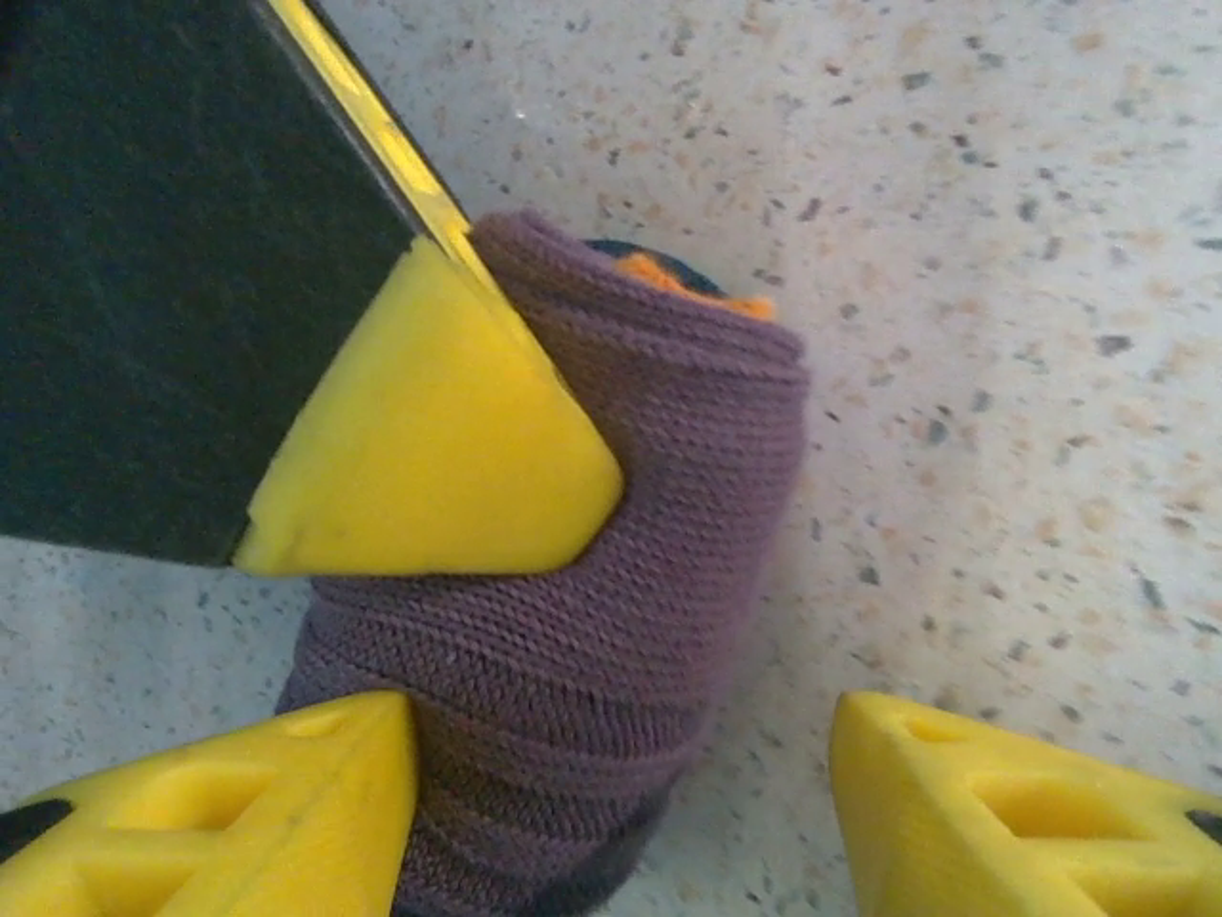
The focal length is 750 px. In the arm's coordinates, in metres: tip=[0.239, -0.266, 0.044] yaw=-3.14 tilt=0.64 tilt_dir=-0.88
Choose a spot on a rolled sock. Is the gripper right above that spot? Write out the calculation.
Rolled sock: at (592, 631)
Where the gripper would land: (620, 730)
Gap right in the image ≈ 0.000 m
Gap up in the image ≈ 0.015 m
Image right, in the arm's axes = (cos(yaw), sin(yaw)) = (cos(-3.14), sin(-3.14)) = (-1.000, -0.002)
Image up, in the arm's axes = (-sin(yaw), cos(yaw)) = (0.002, -1.000)
Move = gap right * image right + gap up * image up = 0.000 * (-1.000, -0.002) + 0.015 * (0.002, -1.000) = (0.000, -0.015) m
Goal = tip + move = (0.239, -0.266) + (0.000, -0.015) = (0.239, -0.281) m
Length of the move = sqrt(0.000^2 + (-0.015)^2) = 0.015 m
Lined up (within 0.02 m)? 0.015 < 0.02, so yes
